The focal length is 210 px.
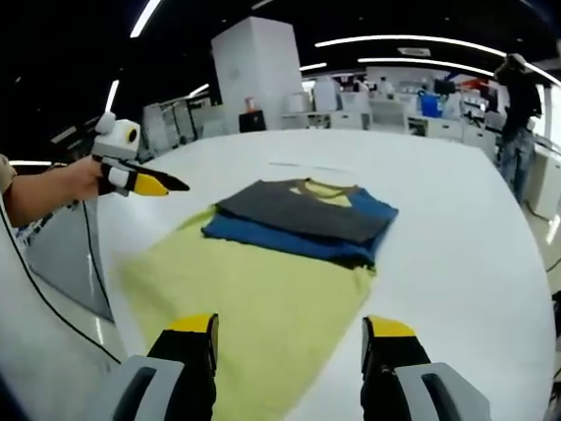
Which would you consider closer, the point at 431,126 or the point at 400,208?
the point at 400,208

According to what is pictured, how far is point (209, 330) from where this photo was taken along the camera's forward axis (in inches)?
3.15

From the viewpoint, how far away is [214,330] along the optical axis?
3.42 inches

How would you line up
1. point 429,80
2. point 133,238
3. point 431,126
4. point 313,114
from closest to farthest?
point 133,238 < point 431,126 < point 313,114 < point 429,80

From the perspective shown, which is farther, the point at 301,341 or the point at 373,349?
the point at 301,341

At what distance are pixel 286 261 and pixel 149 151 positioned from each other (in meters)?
6.01

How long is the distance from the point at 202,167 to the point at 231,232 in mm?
561

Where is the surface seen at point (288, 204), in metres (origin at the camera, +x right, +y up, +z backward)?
(0.015, 0.012, -0.385)

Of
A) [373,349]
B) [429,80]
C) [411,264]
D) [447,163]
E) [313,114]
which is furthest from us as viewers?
[429,80]

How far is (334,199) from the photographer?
37.6 centimetres

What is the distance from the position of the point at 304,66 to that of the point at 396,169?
5974 millimetres

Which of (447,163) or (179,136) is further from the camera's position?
(179,136)

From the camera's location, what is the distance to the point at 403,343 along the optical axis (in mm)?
63

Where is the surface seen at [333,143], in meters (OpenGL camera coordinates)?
(0.213, 0.273, -0.791)

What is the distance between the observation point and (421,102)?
1.64 m

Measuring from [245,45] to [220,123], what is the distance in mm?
1565

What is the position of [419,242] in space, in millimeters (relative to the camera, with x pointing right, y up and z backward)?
(193, -43, -241)

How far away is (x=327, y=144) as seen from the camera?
2.569 ft

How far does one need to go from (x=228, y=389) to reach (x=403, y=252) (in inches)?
9.95

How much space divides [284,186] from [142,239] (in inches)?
13.33

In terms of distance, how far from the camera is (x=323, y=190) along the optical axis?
1.367 ft

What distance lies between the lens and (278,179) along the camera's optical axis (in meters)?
0.52

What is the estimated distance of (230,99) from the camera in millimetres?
3053
